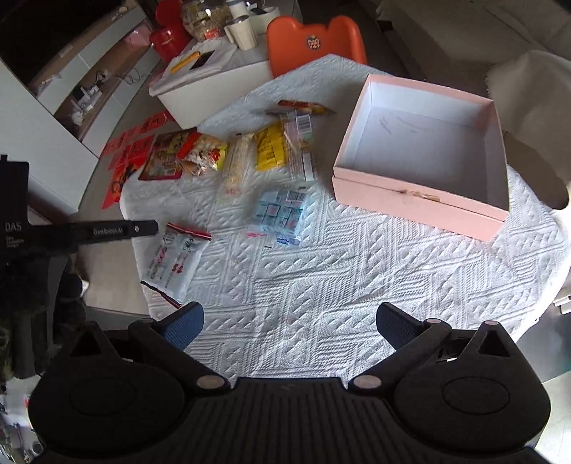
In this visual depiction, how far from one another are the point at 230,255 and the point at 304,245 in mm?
96

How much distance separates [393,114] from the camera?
0.357 meters

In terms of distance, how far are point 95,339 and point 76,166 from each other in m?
2.029

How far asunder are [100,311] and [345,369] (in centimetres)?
125.3

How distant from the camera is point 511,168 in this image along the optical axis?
0.282 meters

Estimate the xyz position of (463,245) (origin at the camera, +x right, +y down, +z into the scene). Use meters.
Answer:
(0.200, 0.004, 0.259)

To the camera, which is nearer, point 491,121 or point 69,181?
point 491,121

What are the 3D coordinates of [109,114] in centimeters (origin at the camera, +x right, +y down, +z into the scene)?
(-147.6, -104.4, 162.3)

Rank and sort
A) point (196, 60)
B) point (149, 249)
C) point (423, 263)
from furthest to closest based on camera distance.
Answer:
point (196, 60)
point (149, 249)
point (423, 263)

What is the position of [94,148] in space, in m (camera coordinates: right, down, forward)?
(-1.479, -0.707, 1.525)

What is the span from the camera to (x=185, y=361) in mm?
65

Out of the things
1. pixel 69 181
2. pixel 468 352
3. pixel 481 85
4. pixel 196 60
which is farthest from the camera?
pixel 69 181

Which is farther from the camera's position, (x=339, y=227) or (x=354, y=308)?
(x=339, y=227)

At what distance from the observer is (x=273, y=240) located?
32.5cm

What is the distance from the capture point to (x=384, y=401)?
0.162 ft

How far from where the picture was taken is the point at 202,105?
938 mm

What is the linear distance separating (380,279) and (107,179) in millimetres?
1762

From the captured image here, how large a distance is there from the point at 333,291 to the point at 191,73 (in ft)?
3.118

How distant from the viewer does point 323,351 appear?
0.845ft

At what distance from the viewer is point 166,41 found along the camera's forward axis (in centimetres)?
110.1

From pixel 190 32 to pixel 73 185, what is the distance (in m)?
1.265

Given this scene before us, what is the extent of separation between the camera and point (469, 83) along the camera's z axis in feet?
1.581

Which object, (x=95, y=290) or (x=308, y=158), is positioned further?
(x=95, y=290)
